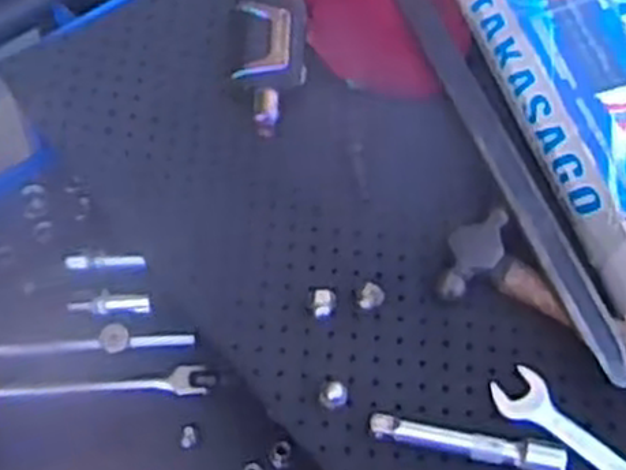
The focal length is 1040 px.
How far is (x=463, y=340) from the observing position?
0.710 m

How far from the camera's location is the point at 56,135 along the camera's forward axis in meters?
0.762

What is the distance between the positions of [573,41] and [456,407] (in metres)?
0.277

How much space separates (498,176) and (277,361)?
0.668ft

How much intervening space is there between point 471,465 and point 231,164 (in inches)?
10.62

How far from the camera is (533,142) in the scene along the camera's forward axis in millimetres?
763

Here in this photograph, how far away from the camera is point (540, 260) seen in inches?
27.74

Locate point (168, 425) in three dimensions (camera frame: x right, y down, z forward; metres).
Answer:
(-0.103, 0.136, 0.749)

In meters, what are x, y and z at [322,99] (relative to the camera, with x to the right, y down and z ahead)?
(0.007, -0.102, 0.782)

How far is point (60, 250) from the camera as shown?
799mm

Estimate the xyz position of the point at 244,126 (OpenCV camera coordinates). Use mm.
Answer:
(-50, -80, 769)

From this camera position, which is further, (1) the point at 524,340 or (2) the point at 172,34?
(2) the point at 172,34

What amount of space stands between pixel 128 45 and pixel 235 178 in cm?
14.1

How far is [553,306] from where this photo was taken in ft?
2.316

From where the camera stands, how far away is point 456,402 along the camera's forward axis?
2.265 feet

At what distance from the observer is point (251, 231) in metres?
0.742

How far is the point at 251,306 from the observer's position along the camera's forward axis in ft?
2.364

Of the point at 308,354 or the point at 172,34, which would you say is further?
the point at 172,34

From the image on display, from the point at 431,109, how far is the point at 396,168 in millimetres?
53

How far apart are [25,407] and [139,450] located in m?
0.089
